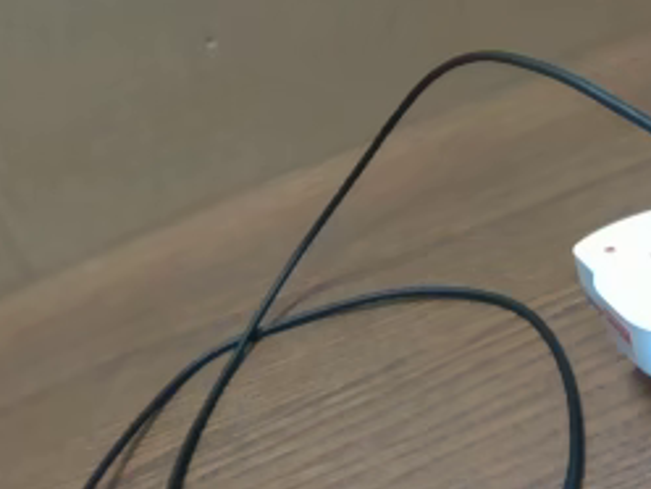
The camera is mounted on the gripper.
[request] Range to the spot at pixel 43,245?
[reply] Approximately 25.0 inches.
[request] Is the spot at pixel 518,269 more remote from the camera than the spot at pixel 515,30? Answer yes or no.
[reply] no
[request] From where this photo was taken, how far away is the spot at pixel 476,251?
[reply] It's 18.5 inches away.
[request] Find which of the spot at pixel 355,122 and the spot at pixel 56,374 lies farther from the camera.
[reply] Farther: the spot at pixel 355,122
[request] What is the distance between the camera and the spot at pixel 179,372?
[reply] 18.5 inches from the camera.
